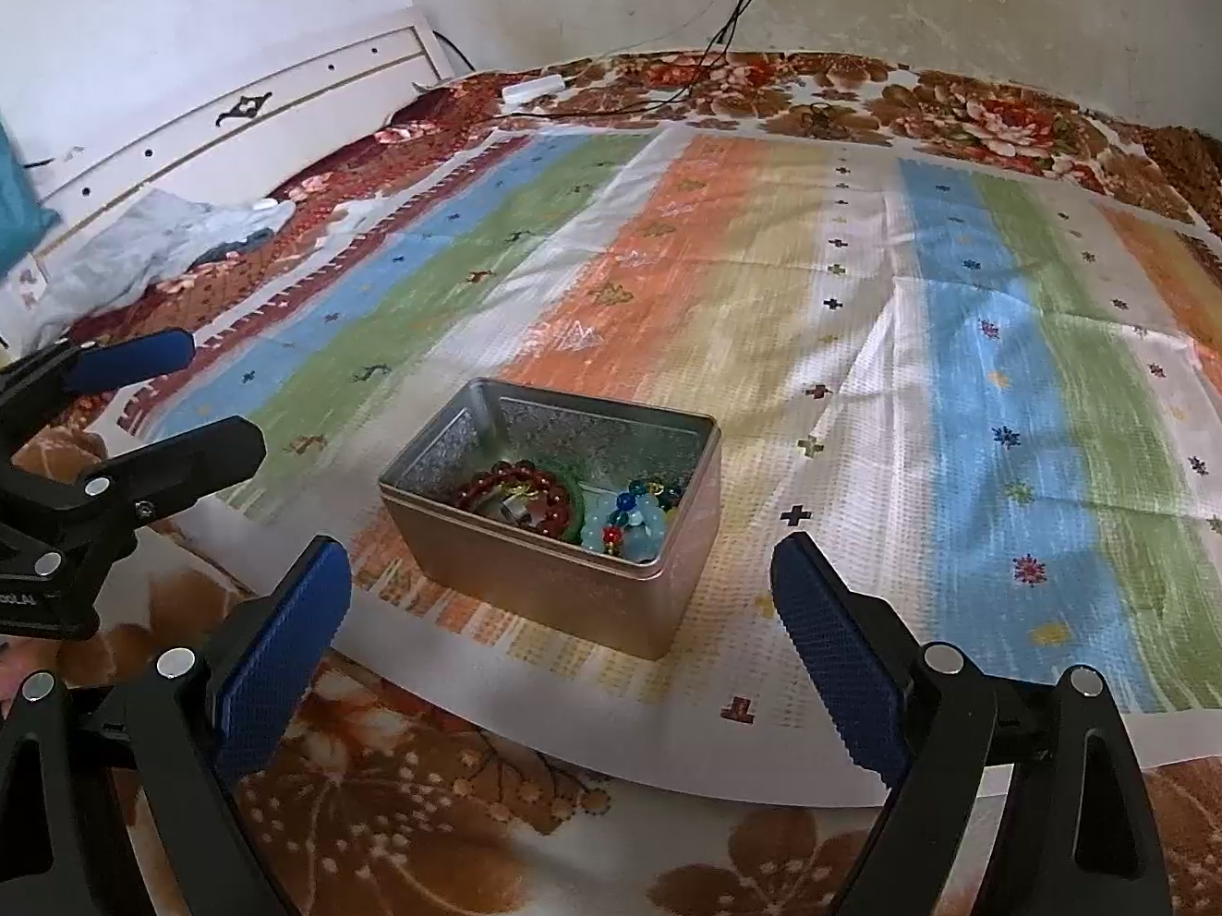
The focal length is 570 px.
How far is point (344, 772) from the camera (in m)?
0.192
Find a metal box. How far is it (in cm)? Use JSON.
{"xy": [610, 600], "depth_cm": 21.5}
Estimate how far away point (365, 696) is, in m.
0.216
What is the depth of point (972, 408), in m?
0.319
